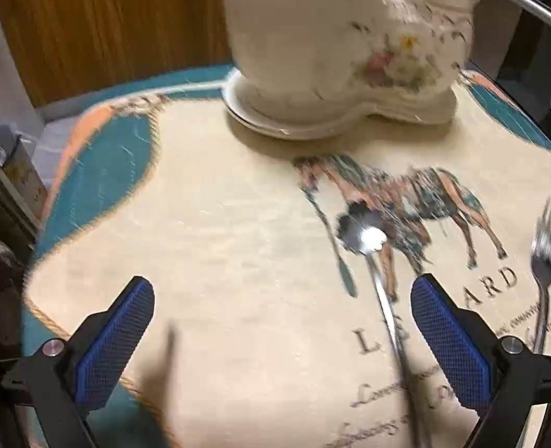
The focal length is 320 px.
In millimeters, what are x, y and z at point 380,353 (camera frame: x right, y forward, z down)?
(48, 135, 61)

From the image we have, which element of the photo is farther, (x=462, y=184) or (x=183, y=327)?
(x=462, y=184)

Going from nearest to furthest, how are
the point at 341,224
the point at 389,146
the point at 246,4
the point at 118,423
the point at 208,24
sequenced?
the point at 118,423, the point at 246,4, the point at 341,224, the point at 389,146, the point at 208,24

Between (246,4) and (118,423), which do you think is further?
(246,4)

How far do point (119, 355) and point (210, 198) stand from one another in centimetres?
11.3

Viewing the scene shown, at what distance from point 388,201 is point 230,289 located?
10.6 centimetres

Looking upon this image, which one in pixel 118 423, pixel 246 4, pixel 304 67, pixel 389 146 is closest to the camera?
pixel 118 423

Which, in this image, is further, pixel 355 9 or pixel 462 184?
pixel 462 184

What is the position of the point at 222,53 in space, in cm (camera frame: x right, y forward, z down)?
(-18.6, 97.7, -58.0)

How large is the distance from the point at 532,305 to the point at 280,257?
0.512ft

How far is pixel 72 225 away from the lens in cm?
16.4

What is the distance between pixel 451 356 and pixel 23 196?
821 mm

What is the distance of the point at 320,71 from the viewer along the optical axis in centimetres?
15.4

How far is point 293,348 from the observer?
0.137 metres

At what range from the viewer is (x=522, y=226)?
0.573ft

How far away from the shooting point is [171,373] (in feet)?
0.418

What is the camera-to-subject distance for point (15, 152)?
0.534 m

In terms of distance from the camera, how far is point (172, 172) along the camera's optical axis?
192mm

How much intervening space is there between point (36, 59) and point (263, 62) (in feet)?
3.658

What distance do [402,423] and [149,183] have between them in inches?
7.48

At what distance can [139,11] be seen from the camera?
0.768 metres

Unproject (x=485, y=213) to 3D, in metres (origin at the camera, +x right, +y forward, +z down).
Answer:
(0.140, 0.181, -0.004)

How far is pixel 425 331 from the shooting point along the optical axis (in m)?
0.101
